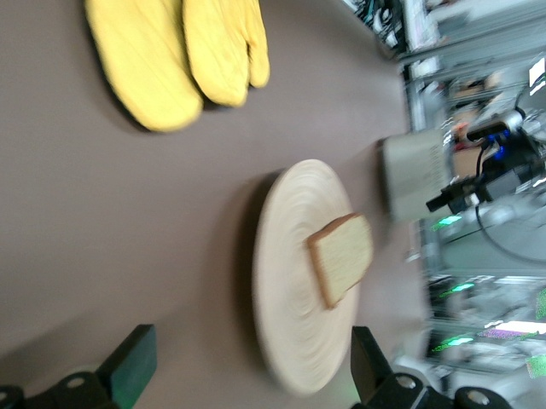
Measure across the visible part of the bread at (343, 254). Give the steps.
Physical span: about 10.6 cm
Endpoints: (333, 221), (353, 285)
Apparent span = sqrt((353 - 333)^2 + (285 - 221)^2) = 67 px
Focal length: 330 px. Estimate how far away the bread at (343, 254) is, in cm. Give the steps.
Distance from the camera = focal length * physical span / apparent span = 330 * 10.6 / 67 = 52.2 cm
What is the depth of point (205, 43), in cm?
27.9
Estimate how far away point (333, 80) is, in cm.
66.5
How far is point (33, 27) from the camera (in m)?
0.205
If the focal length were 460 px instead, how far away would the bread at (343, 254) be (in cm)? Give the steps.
Distance from the camera = focal length * physical span / apparent span = 460 * 10.6 / 67 = 72.8 cm
